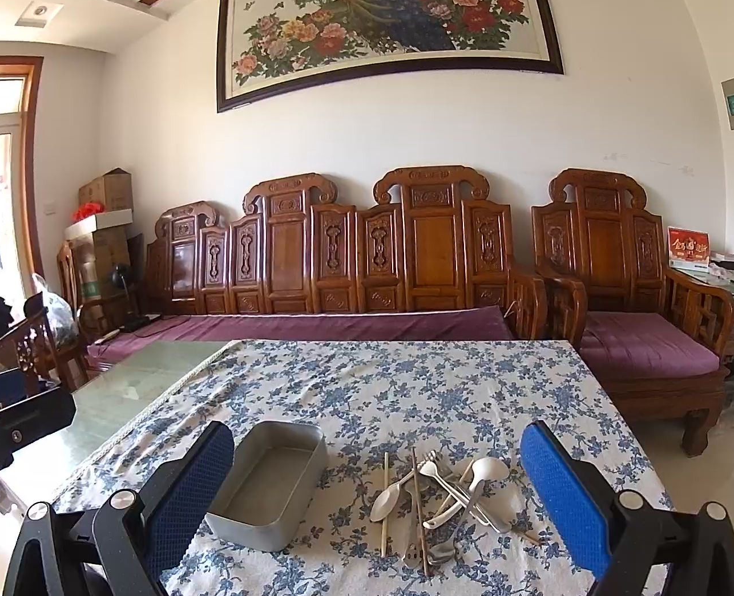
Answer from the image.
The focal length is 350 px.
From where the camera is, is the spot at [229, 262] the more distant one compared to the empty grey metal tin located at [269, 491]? yes
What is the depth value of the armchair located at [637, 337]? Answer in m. 0.977
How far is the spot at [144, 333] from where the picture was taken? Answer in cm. 157.2
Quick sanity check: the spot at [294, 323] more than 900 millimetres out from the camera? yes
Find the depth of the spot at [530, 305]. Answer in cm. 104.1
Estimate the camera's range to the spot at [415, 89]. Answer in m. 1.454
